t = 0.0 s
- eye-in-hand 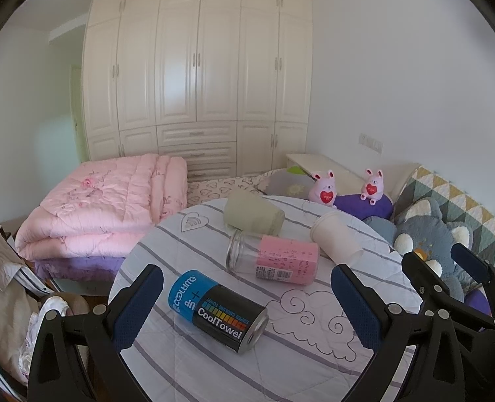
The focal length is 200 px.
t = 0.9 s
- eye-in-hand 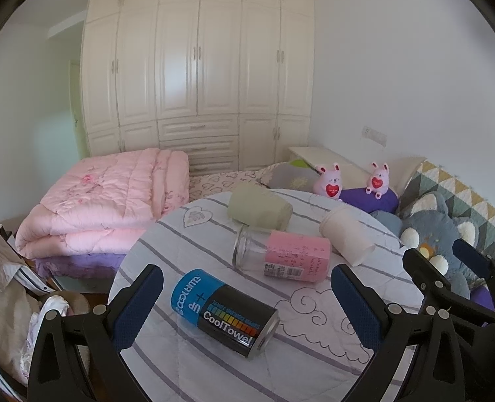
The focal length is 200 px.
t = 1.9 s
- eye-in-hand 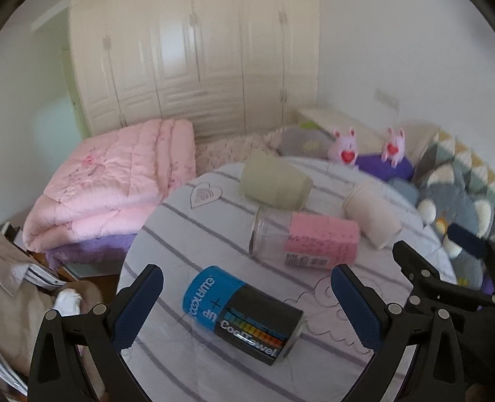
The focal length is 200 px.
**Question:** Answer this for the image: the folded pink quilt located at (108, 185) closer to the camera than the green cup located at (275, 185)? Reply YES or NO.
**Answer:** NO

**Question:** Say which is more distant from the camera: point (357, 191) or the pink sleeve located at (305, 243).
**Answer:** point (357, 191)

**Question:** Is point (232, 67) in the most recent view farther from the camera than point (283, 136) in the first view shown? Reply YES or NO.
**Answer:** NO

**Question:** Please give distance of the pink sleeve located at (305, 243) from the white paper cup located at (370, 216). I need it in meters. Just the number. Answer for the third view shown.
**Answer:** 0.12

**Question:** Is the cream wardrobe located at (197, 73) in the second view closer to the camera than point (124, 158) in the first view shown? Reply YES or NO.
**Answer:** NO

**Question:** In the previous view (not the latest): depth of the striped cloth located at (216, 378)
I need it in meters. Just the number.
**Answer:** 0.15

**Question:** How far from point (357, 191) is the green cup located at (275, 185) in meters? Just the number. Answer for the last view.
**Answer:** 0.13

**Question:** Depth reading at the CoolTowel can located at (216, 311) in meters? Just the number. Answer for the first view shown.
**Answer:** 0.19

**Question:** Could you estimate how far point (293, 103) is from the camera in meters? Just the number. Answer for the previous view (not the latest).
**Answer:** 1.92

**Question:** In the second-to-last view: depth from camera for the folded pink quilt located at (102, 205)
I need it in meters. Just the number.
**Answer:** 0.71

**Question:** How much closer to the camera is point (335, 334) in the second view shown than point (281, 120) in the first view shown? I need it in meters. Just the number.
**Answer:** 1.81

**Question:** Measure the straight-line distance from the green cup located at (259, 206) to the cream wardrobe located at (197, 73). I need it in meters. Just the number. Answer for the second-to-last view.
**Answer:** 1.77

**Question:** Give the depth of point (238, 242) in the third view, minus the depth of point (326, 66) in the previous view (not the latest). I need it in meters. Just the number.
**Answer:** -1.26

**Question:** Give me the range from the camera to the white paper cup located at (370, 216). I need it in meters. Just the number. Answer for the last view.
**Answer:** 0.26

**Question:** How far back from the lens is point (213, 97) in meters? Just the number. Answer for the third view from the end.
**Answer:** 1.74

